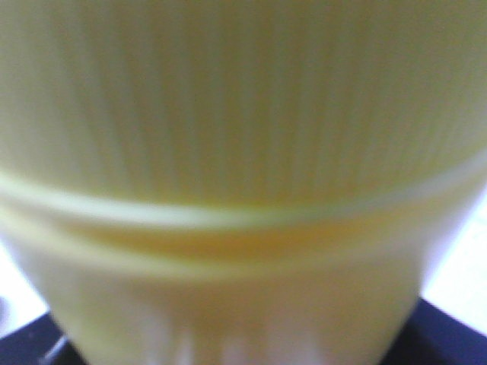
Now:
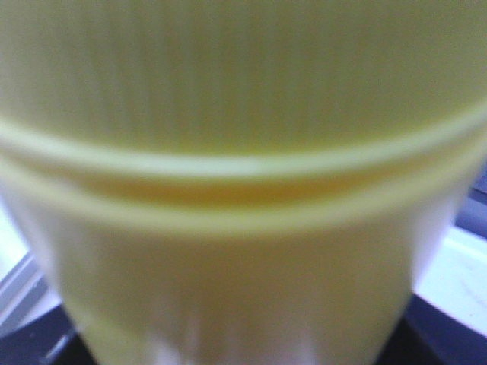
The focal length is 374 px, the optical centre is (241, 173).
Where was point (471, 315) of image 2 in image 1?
[483, 236]
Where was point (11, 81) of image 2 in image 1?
out of view
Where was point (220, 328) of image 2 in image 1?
on the gripper
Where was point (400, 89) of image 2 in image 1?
out of view
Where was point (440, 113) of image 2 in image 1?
out of view
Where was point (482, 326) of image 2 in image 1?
out of view
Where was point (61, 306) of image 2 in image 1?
on the gripper
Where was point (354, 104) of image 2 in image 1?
out of view
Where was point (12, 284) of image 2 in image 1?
out of view
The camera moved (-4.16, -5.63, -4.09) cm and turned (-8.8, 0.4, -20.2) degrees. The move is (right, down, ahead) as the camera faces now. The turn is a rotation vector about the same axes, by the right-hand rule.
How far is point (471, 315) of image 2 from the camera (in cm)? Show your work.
Match in image 1: (483, 236)
Lens distortion: small
Without the rotation = (483, 236) rotated by (8.8, -0.4, 20.2) degrees = (447, 255)
Shift in y = 255 - 315 = -60 px
Pixels from centre = 255 - 173 = 82 px
Depth = (focal length × move down - pixels from centre × move ahead) / shift = (374 × (-5.63) - 82 × (-4.09)) / (-60) = (-2105.62 - (-335.38)) / (-60) = -1770.24 / (-60) = 29.5 cm
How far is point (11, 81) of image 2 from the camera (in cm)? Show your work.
Match in image 1: out of view, so can't triangulate
Depth by eye ≈ 12.3 cm
